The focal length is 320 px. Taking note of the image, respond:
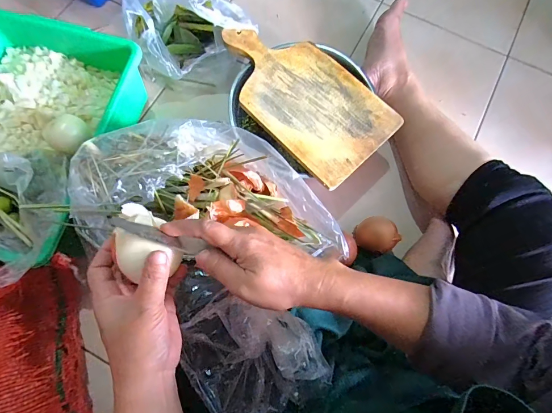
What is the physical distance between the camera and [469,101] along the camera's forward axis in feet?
2.11

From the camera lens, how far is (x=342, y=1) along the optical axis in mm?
717

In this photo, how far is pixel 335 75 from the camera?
0.56m

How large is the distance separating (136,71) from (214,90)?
14.8 centimetres

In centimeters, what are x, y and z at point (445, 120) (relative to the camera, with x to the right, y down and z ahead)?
(28.0, -14.2, 53.1)

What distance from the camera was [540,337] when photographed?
247mm

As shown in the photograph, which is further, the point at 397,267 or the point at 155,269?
the point at 397,267

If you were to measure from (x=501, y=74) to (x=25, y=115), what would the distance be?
903mm

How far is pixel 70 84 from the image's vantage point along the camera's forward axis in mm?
561

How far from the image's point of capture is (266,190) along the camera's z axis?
461mm

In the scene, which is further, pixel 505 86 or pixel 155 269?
pixel 505 86

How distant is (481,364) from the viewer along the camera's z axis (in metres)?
0.25

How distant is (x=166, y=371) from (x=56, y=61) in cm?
57.4

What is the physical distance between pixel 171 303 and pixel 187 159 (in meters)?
0.17

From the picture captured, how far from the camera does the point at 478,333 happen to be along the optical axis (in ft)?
0.86

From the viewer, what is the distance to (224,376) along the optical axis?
36.2 centimetres

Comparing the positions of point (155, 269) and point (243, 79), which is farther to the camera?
point (243, 79)

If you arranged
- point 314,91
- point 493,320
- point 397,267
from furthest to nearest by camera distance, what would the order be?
point 314,91 > point 397,267 > point 493,320

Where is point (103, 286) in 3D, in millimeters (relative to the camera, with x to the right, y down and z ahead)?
(-157, 73, 292)

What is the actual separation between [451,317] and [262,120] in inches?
15.33

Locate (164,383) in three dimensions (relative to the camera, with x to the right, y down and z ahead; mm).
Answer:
(-97, 154, 279)

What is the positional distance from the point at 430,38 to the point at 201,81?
483mm

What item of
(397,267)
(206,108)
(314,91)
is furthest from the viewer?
(206,108)
